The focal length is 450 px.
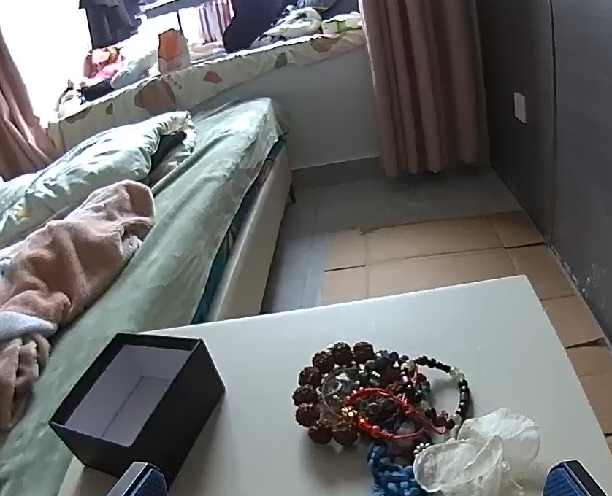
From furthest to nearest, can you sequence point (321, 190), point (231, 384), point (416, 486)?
point (321, 190) > point (231, 384) > point (416, 486)

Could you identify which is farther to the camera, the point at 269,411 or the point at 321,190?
the point at 321,190

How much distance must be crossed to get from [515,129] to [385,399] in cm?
133.6

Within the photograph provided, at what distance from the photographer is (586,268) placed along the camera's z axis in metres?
0.952

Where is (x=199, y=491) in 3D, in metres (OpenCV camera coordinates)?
(-0.083, 0.175, 0.290)

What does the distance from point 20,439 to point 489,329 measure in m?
0.485

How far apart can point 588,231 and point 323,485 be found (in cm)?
94.9

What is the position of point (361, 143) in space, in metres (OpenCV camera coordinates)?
(0.225, -0.446, 1.858)

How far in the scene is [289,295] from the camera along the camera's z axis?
50.75 inches

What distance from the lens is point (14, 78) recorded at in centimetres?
171.8

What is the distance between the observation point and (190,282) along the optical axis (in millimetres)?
711

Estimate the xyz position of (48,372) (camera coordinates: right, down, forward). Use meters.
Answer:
(-0.317, 0.133, 0.469)

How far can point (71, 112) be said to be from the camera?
1924mm

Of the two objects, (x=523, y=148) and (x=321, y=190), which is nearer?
(x=523, y=148)

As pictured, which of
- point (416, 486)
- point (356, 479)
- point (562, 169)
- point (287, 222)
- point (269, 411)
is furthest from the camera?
point (287, 222)

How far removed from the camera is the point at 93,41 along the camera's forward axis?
200.6 centimetres

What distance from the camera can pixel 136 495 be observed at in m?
0.085

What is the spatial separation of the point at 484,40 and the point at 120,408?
1.701 metres

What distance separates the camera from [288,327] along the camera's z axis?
43.7 centimetres

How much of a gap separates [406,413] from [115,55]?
2.818 m

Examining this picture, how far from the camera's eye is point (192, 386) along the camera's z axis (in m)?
0.338

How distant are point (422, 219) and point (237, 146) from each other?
2.237 feet
